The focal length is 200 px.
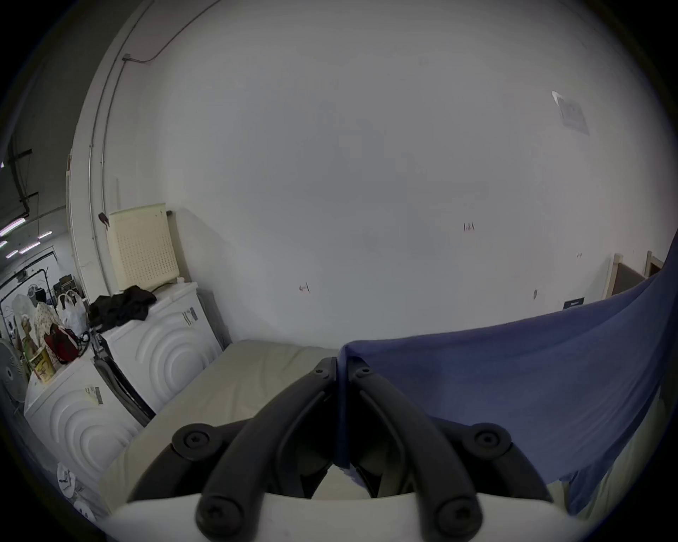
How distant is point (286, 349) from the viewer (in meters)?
0.86

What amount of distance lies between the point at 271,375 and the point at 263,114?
1070 mm

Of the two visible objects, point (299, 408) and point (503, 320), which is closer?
point (299, 408)

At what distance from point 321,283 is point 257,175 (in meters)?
0.53

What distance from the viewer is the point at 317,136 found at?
620 millimetres

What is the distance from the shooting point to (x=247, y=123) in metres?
0.66

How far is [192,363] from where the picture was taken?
783 millimetres

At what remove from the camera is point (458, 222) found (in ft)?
1.93

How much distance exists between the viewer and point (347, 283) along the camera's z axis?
0.78 meters

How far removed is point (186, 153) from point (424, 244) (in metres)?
1.31

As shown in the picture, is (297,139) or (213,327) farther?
(213,327)

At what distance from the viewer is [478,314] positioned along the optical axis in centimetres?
66.3

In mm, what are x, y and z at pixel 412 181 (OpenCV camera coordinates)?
(242, -299, 592)

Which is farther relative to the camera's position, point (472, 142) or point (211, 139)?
point (211, 139)

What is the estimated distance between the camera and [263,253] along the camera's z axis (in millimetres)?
845

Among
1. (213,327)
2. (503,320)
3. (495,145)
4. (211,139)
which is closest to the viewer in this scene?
(495,145)

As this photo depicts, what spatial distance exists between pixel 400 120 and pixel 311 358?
0.96m

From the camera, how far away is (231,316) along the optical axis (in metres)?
1.06

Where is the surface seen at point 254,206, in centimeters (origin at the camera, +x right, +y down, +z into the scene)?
(-36.3, -28.0, 78.0)

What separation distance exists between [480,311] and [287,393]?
82.8cm

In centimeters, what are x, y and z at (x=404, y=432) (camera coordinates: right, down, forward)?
(2.1, 5.1, 4.8)

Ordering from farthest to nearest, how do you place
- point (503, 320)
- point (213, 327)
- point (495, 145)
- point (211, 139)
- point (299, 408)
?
1. point (213, 327)
2. point (211, 139)
3. point (503, 320)
4. point (495, 145)
5. point (299, 408)

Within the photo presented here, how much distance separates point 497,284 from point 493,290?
26 millimetres
